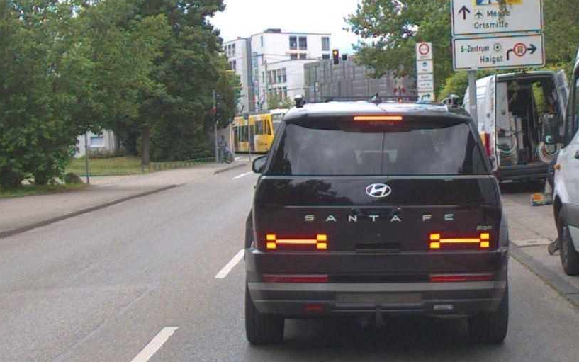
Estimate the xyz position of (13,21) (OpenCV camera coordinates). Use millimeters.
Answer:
(-7909, -4400, 33653)

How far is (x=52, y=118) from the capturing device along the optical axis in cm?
3532

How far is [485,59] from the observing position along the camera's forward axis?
81.4ft

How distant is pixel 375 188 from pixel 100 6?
3338cm

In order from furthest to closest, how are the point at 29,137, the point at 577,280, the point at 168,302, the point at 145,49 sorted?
the point at 145,49 > the point at 29,137 > the point at 577,280 > the point at 168,302

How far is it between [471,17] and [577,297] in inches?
602

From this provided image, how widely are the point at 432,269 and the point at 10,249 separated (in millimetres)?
11885

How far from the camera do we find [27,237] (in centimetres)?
2069

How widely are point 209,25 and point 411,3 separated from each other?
452 inches

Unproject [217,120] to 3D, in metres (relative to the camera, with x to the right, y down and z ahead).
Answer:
(-4.42, -3.54, 70.85)

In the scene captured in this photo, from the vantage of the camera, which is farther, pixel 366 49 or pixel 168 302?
pixel 366 49

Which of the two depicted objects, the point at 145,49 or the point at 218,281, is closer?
the point at 218,281

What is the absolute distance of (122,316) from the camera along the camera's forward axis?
31.8 ft

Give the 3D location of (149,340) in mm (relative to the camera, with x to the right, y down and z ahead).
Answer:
(-1006, 1101, 8482)

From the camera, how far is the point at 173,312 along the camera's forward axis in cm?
988

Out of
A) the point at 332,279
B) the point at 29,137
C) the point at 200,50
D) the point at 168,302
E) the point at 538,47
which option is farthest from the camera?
the point at 200,50

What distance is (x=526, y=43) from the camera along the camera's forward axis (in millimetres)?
24622

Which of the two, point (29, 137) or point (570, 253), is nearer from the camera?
point (570, 253)

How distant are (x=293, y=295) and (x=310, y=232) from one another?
0.41 m

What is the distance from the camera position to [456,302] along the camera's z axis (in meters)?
7.41

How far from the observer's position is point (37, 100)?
114 feet

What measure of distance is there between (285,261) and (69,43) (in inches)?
1130

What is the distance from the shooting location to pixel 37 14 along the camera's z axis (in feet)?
118
